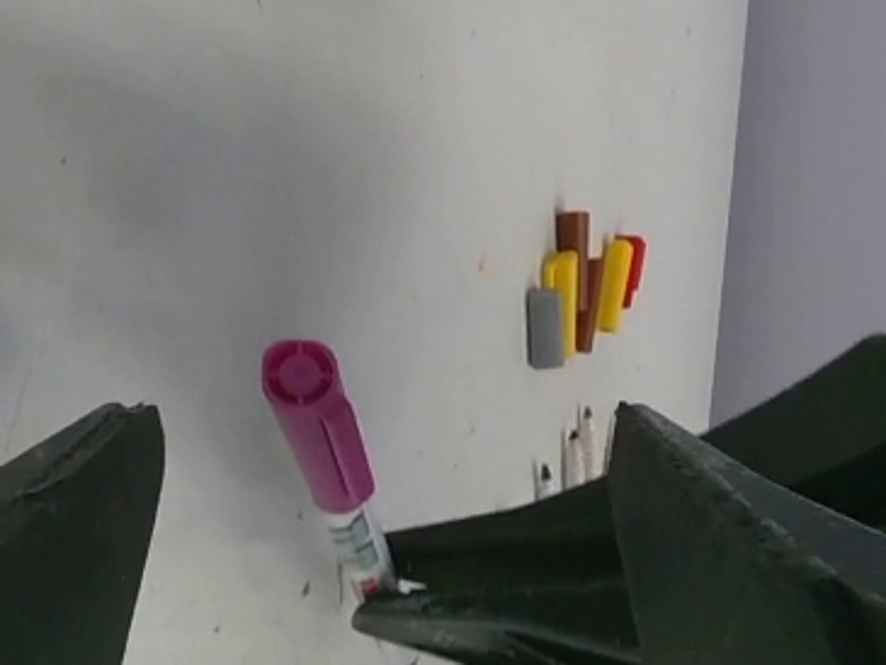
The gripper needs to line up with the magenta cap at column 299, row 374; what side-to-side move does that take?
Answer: Looks like 1.2 cm left.
